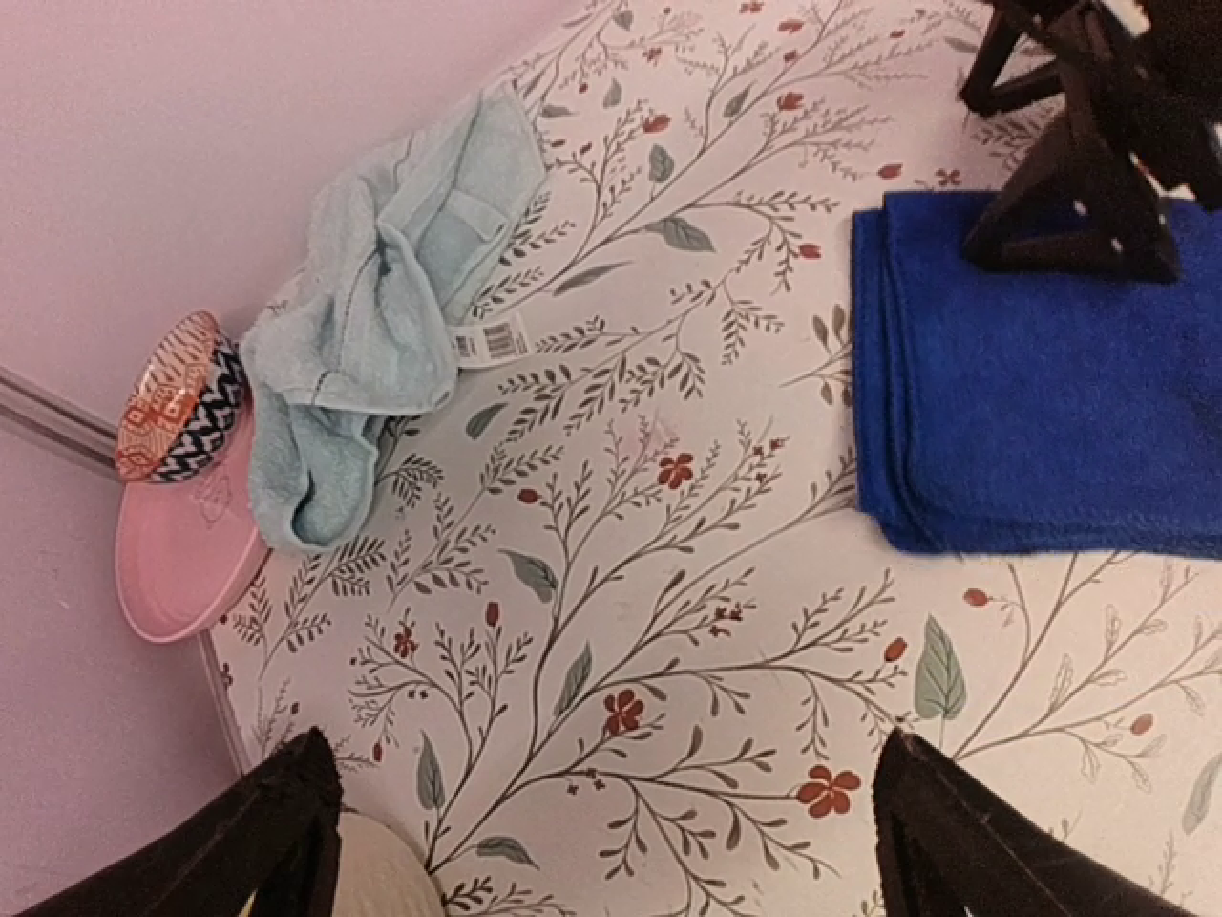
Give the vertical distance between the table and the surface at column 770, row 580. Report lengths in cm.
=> 0.0 cm
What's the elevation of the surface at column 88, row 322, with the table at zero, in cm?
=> 10.2 cm
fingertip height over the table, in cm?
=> 11.9 cm
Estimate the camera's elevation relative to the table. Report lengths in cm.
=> 21.6 cm
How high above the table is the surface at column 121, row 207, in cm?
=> 13.2 cm
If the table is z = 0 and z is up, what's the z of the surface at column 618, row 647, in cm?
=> 0.0 cm
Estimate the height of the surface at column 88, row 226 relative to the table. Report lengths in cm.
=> 14.5 cm
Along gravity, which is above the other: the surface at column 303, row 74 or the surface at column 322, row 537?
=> the surface at column 303, row 74
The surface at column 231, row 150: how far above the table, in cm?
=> 9.5 cm
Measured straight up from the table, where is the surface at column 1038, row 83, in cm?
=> 1.9 cm
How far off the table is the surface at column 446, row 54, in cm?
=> 3.1 cm
